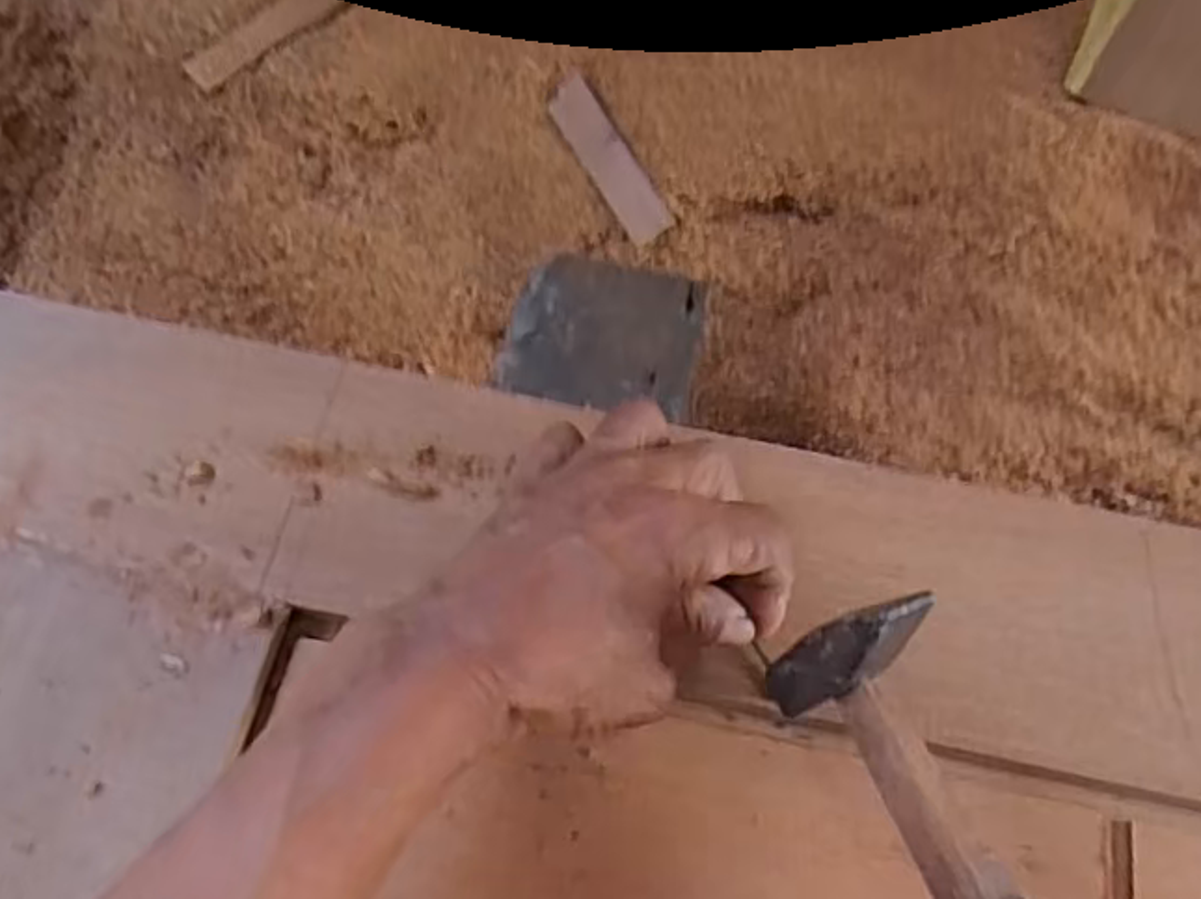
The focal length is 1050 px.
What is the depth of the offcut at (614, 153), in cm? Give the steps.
Opposite edges: (558, 82), (658, 237)
Physical size ≈ 10.4 cm
Size in the image = √((658 − 558)² + (237 − 82)²) = 184 px
Distance from the camera = focal length × physical size / size in the image = 1050 × 10.4 / 184 = 59.3 cm
